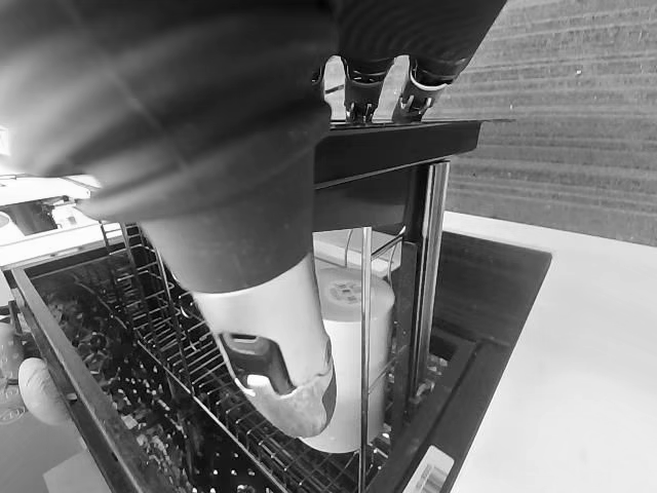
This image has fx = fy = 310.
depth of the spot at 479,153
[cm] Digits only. 60.0
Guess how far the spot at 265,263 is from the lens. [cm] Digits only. 6.2
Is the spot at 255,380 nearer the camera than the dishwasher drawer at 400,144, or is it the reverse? spot at 255,380
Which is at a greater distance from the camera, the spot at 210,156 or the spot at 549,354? spot at 549,354
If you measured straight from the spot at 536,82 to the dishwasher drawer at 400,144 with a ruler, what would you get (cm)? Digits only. 56.0
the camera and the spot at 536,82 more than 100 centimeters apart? no
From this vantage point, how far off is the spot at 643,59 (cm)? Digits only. 41.5
